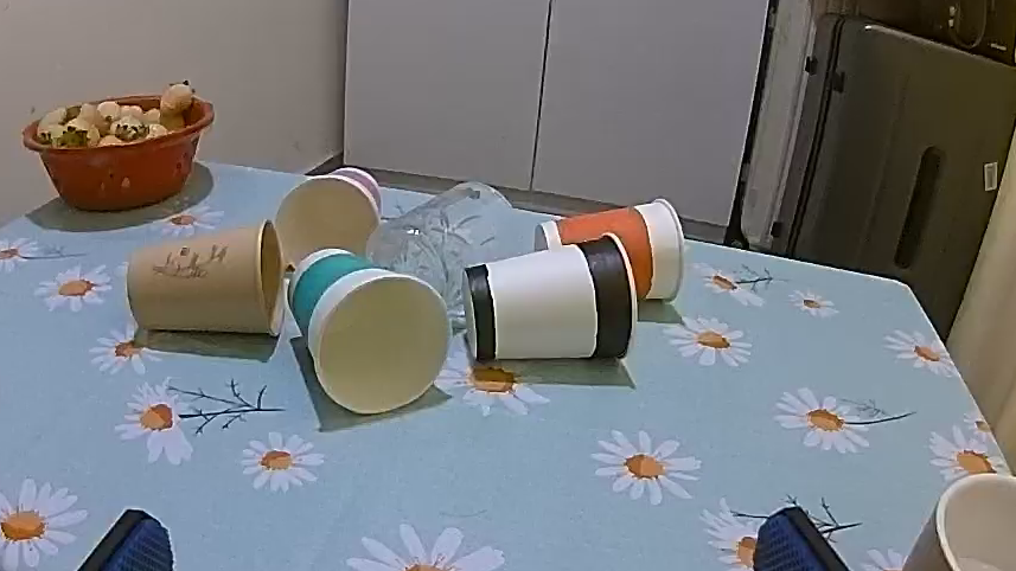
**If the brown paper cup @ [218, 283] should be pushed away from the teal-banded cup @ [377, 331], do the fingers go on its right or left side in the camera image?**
right

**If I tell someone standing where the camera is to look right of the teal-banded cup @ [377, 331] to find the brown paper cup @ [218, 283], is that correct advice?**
no

